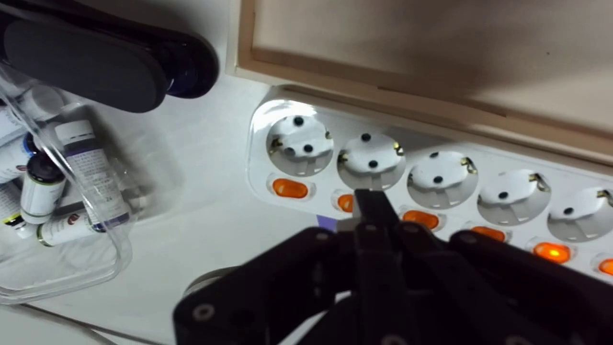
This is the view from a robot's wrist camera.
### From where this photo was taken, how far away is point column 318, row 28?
0.202 meters.

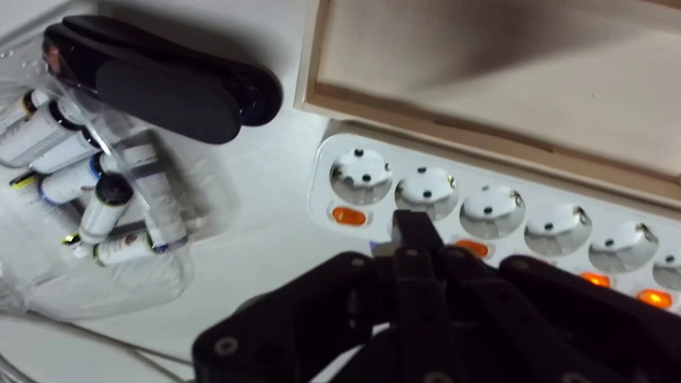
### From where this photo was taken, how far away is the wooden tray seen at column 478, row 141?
0.242 meters.

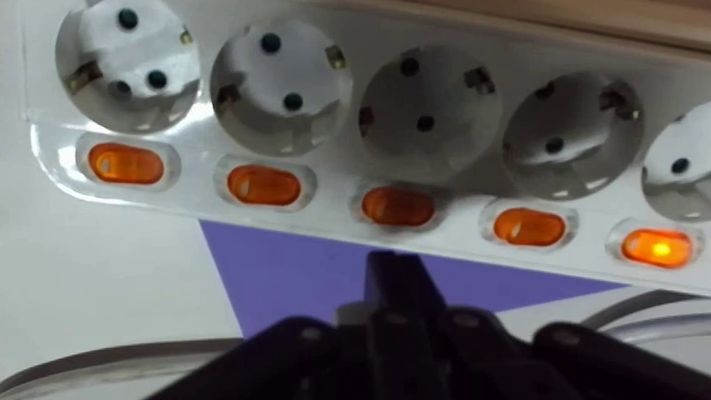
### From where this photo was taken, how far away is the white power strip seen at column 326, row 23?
0.163 meters.

